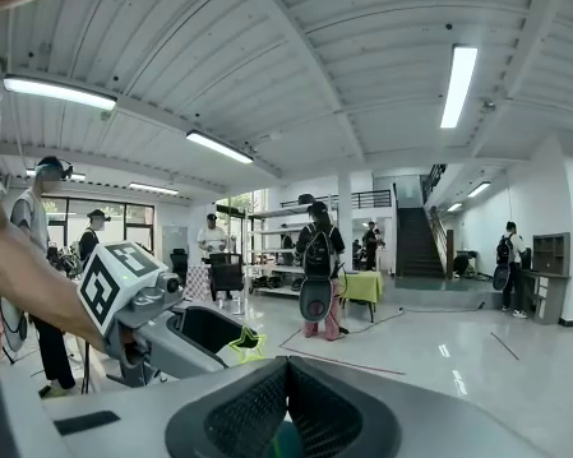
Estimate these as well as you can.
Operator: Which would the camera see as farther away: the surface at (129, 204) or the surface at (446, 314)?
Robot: The surface at (129, 204) is farther.
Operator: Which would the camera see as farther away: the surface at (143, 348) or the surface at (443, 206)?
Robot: The surface at (443, 206) is farther.
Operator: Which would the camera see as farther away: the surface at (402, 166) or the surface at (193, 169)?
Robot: The surface at (193, 169) is farther.
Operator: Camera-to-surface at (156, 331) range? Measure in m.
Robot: 0.15 m from the camera.
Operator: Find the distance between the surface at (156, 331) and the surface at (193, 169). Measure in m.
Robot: Roughly 4.73 m in a straight line.
